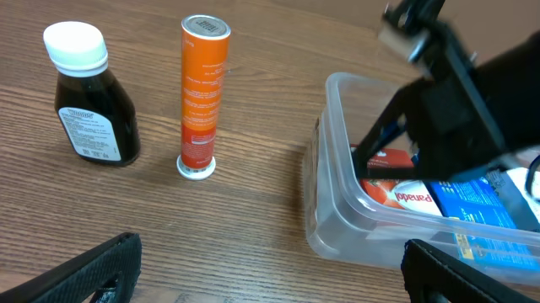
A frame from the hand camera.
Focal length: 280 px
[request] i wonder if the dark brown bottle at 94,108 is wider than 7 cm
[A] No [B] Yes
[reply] A
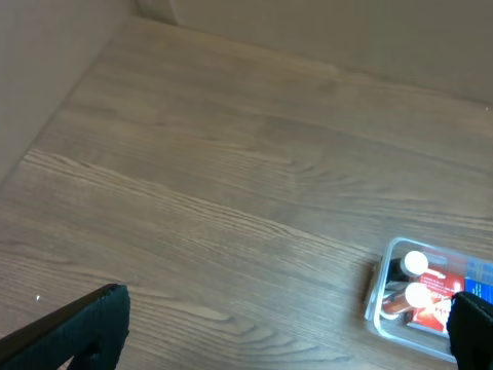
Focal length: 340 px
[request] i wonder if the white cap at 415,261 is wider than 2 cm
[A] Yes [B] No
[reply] A
